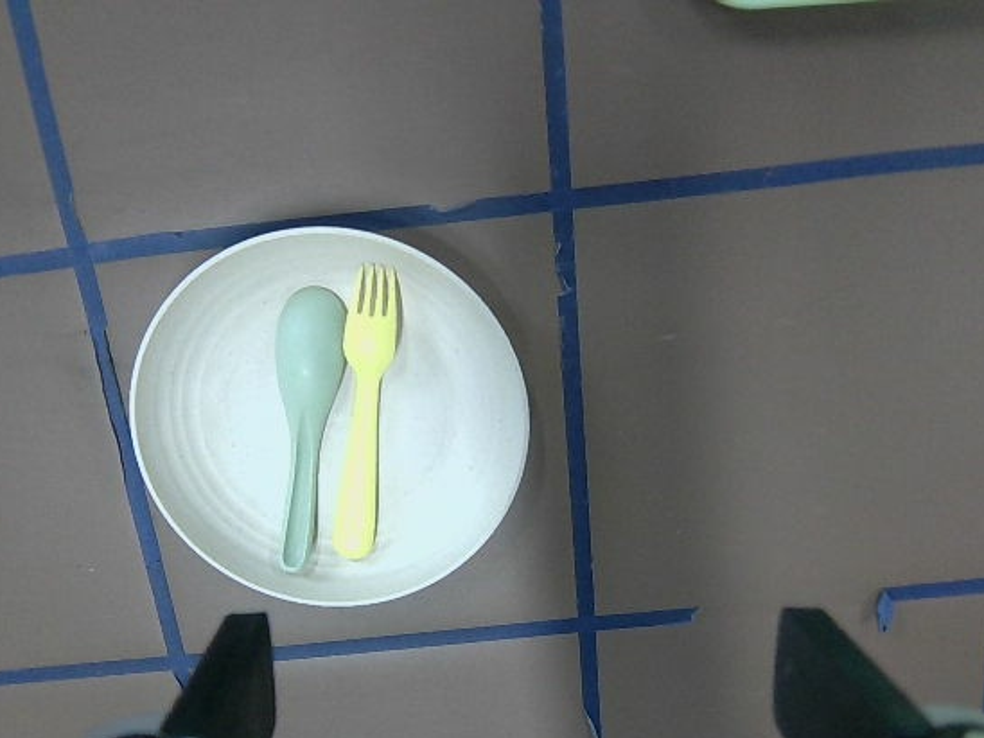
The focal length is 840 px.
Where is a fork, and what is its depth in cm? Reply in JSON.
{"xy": [363, 431], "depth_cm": 43.4}
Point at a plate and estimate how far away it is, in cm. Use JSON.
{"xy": [451, 456], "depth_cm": 44.9}
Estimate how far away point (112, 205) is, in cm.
41.1
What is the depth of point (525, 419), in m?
0.42
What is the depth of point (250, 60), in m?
0.39
